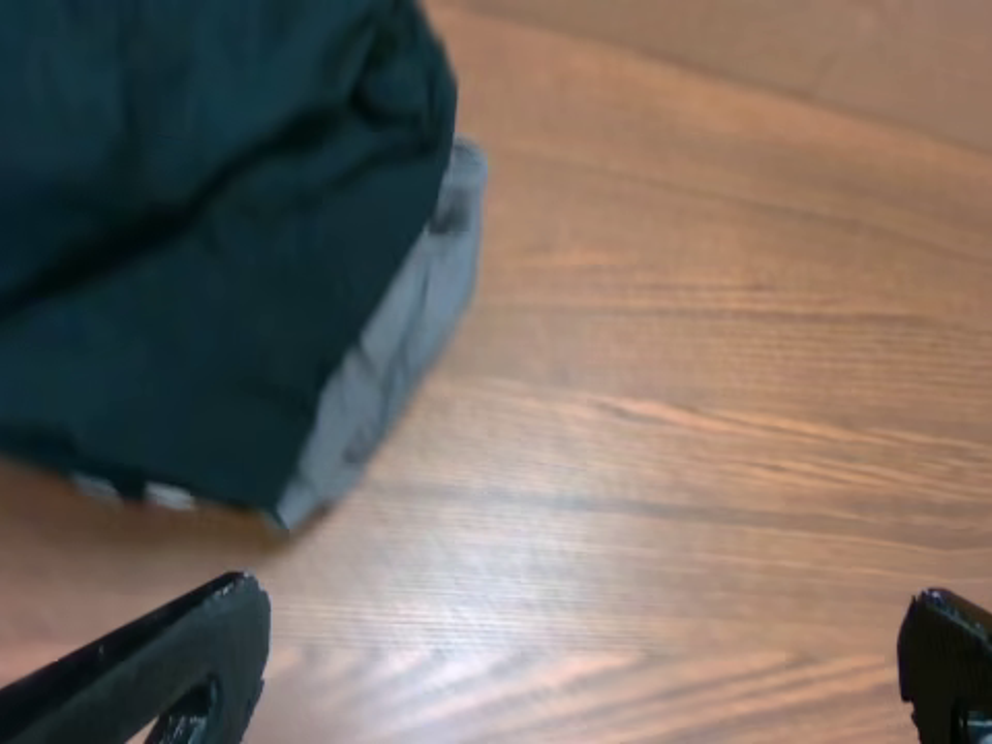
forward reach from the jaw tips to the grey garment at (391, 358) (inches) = 8.8
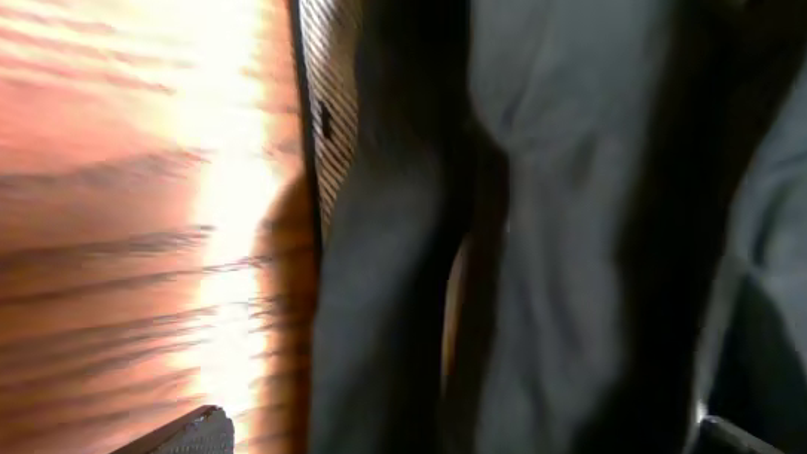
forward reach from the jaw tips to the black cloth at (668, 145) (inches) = 3.8
